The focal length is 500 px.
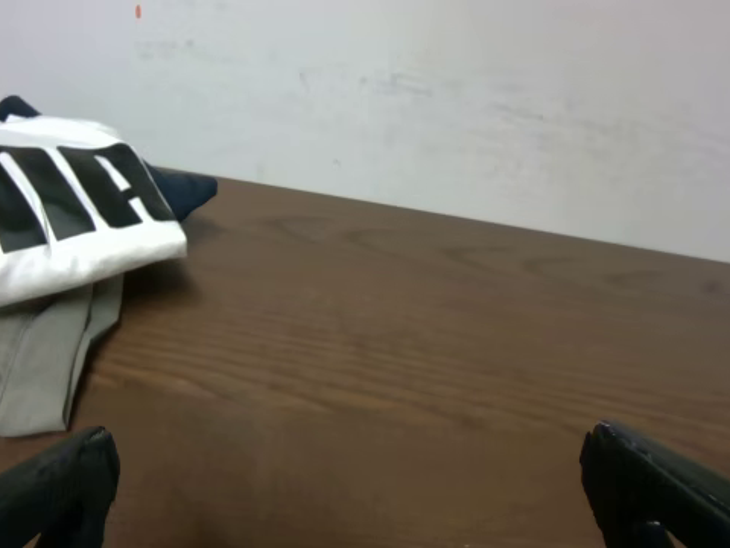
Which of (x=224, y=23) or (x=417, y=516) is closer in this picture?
(x=417, y=516)

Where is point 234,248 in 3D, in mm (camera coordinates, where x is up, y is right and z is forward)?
(24, -123, 464)

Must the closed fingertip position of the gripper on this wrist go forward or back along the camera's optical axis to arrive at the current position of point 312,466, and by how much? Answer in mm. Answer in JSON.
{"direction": "forward", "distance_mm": 187}

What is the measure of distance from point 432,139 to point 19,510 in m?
0.559

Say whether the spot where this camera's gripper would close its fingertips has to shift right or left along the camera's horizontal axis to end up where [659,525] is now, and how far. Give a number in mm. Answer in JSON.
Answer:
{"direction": "right", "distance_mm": 49}

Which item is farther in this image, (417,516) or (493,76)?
(493,76)

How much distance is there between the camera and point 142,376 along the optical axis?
12.21 inches

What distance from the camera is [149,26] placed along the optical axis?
50.6 cm

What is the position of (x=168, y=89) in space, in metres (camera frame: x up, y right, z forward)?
(0.204, -0.218, 0.538)

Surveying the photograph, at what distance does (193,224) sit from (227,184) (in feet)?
0.360

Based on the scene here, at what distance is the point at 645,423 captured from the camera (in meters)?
0.374

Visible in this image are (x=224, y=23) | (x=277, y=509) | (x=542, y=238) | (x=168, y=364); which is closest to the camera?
(x=277, y=509)

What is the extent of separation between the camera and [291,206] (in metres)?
0.565

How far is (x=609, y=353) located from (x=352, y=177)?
0.337m

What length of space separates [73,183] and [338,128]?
32.6cm

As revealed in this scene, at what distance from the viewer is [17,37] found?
0.506 metres

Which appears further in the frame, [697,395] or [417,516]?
[697,395]

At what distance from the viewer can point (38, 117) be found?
1.386 ft

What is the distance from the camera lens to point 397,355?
0.381 metres

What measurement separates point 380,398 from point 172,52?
0.428 meters

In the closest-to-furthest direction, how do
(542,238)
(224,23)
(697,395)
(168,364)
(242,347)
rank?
1. (168,364)
2. (242,347)
3. (697,395)
4. (224,23)
5. (542,238)

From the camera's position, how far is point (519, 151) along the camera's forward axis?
58.8 cm

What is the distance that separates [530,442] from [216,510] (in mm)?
205

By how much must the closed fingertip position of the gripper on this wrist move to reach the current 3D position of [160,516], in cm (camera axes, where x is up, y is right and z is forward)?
(-8.6, -9.7, 14.4)

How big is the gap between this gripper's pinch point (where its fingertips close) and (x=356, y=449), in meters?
0.216

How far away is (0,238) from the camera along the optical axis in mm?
254

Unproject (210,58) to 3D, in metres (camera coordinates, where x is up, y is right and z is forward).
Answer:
(0.231, -0.166, 0.524)
